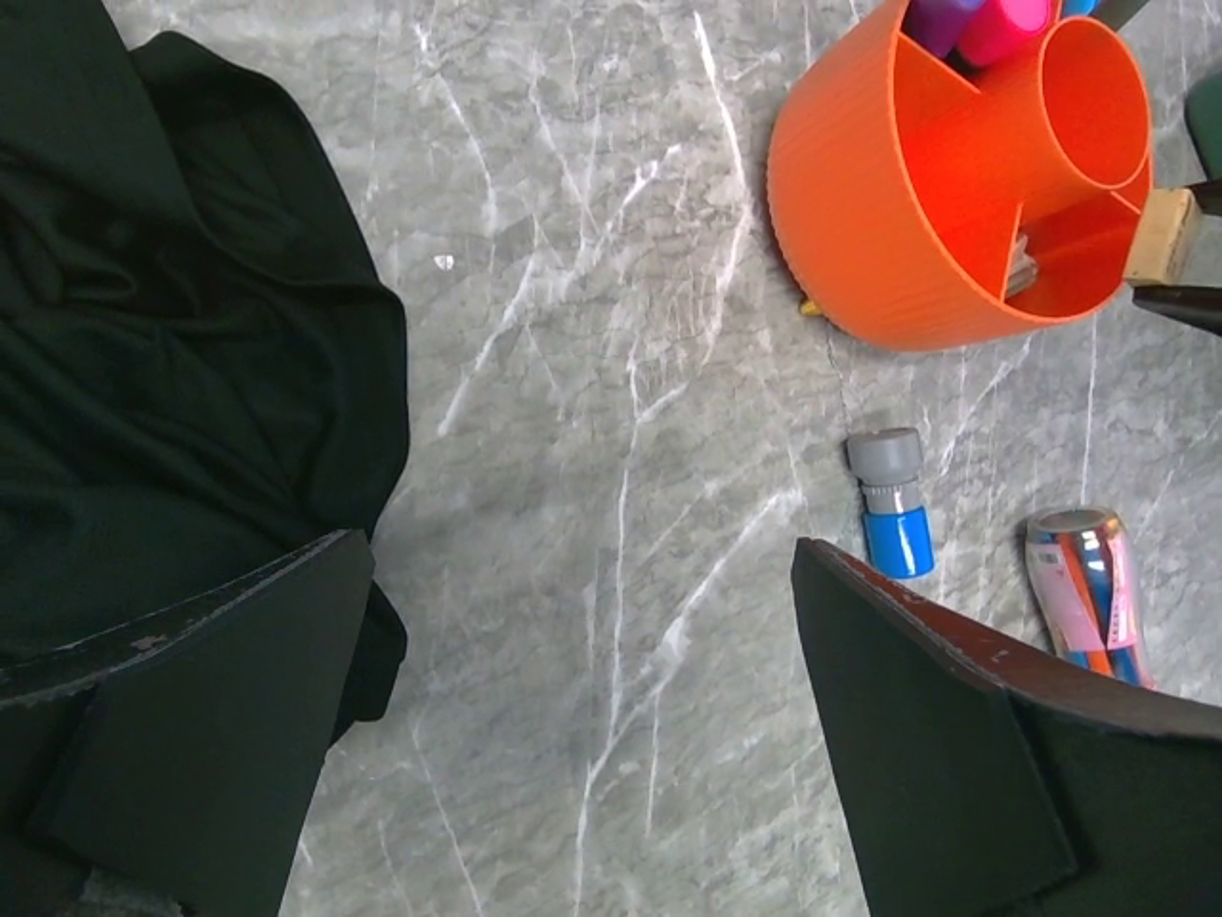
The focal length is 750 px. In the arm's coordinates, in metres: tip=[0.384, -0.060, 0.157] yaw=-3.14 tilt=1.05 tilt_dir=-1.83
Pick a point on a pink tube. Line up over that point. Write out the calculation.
Pink tube: at (1089, 595)
Where the gripper would land: (438, 547)
Gap right in the picture: about 0.318 m
Gap up in the picture: about -0.020 m
Picture right, in the arm's axes = (cos(yaw), sin(yaw)) = (cos(-3.14), sin(-3.14)) = (-1.000, -0.002)
Picture up, in the arm's axes = (-sin(yaw), cos(yaw)) = (0.002, -1.000)
Move = gap right * picture right + gap up * picture up = 0.318 * (-1.000, -0.002) + (-0.020) * (0.002, -1.000) = (-0.318, 0.019) m
New position = tip + move = (0.384, -0.060) + (-0.318, 0.019) = (0.066, -0.041) m
Length of the move = sqrt((-0.318)^2 + 0.019^2) = 0.319 m
Already lined up (within 0.02 m)? 0.319 >= 0.02, so no
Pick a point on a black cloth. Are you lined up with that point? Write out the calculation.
Black cloth: at (174, 325)
Where the gripper would land: (438, 547)
Gap right in the picture: about -0.089 m
Gap up in the picture: about 0.067 m
Picture right, in the arm's axes = (cos(yaw), sin(yaw)) = (cos(-3.14), sin(-3.14)) = (-1.000, -0.002)
Picture up, in the arm's axes = (-sin(yaw), cos(yaw)) = (0.002, -1.000)
Move = gap right * picture right + gap up * picture up = -0.089 * (-1.000, -0.002) + 0.067 * (0.002, -1.000) = (0.089, -0.067) m
New position = tip + move = (0.384, -0.060) + (0.089, -0.067) = (0.473, -0.127) m
Length of the move = sqrt(0.089^2 + (-0.067)^2) = 0.111 m
Lined up (within 0.02 m)? 0.111 >= 0.02, so no
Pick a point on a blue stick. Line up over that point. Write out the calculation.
Blue stick: at (892, 501)
Where the gripper would land: (438, 547)
Gap right in the picture: about 0.201 m
Gap up in the picture: about 0.024 m
Picture right, in the arm's axes = (cos(yaw), sin(yaw)) = (cos(-3.14), sin(-3.14)) = (-1.000, -0.002)
Picture up, in the arm's axes = (-sin(yaw), cos(yaw)) = (0.002, -1.000)
Move = gap right * picture right + gap up * picture up = 0.201 * (-1.000, -0.002) + 0.024 * (0.002, -1.000) = (-0.201, -0.024) m
New position = tip + move = (0.384, -0.060) + (-0.201, -0.024) = (0.183, -0.084) m
Length of the move = sqrt((-0.201)^2 + (-0.024)^2) = 0.202 m
Already lined up (within 0.02 m)? 0.202 >= 0.02, so no
